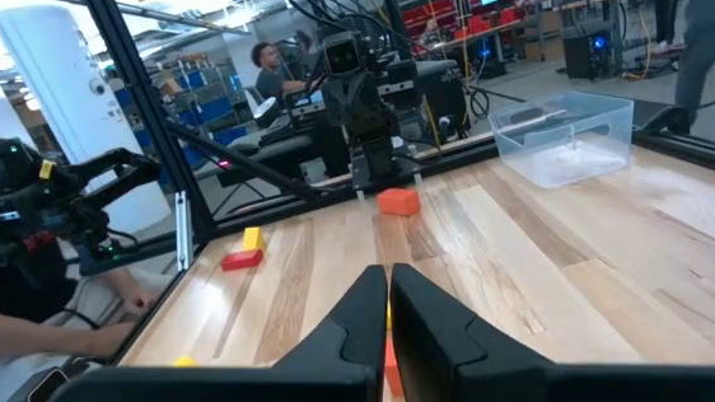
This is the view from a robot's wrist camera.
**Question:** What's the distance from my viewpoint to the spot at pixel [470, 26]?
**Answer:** The distance between the lens and the spot at pixel [470, 26] is 5233 millimetres.

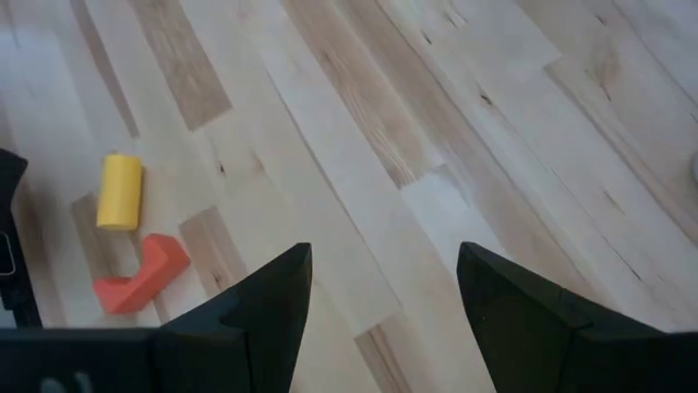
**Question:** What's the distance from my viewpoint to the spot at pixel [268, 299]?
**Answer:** The distance between the lens and the spot at pixel [268, 299] is 70 millimetres.

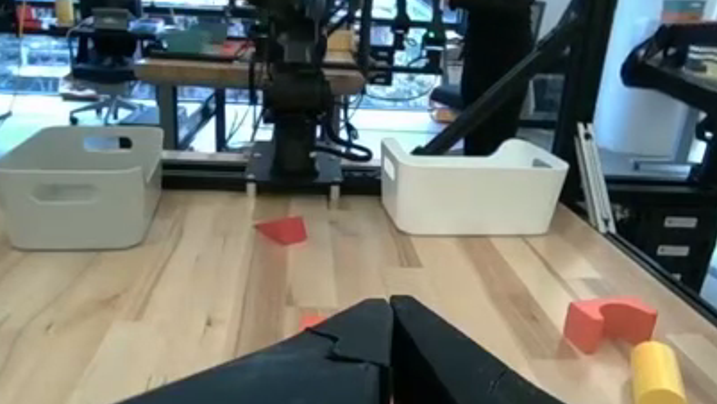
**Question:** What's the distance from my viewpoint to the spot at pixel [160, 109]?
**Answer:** The distance between the lens and the spot at pixel [160, 109] is 2038 millimetres.

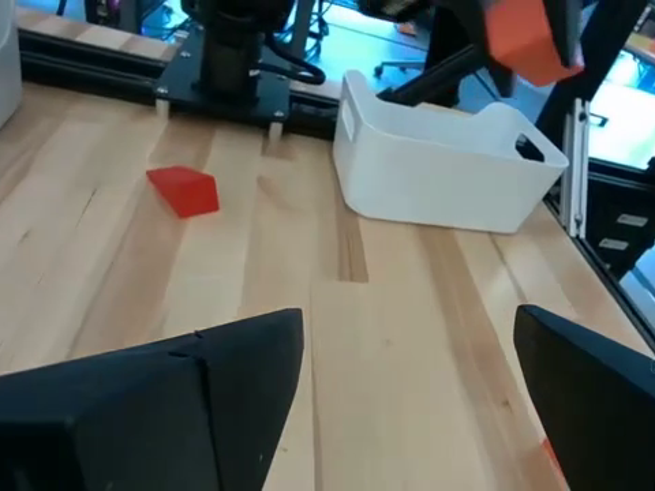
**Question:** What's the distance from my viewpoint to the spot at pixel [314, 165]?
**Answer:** The distance between the lens and the spot at pixel [314, 165] is 439 millimetres.

